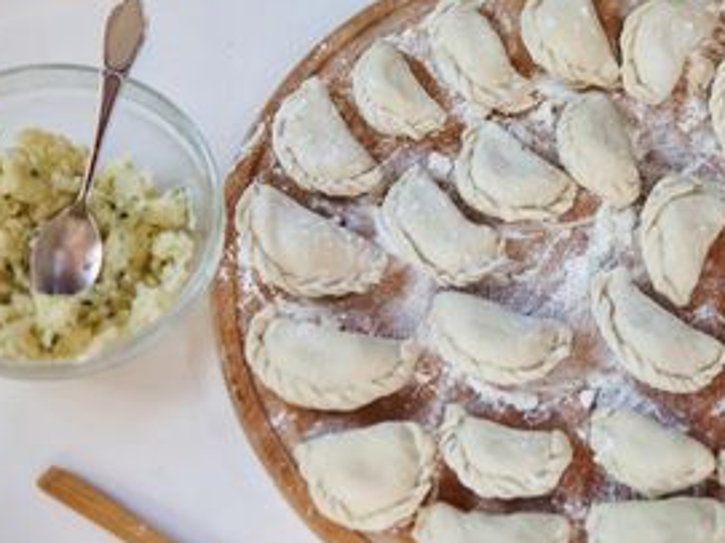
Q1. Any idea how wide the uncooked dumpling near x=325, y=362 is?
A1. 4.0 centimeters

Q2. Distance between the metal spoon near x=76, y=223 and the uncooked dumpling near x=325, y=362 please
A2. 13.4 centimeters

Q3. From end to end, how long is the uncooked dumpling near x=325, y=362?
A3. 7.9 centimeters

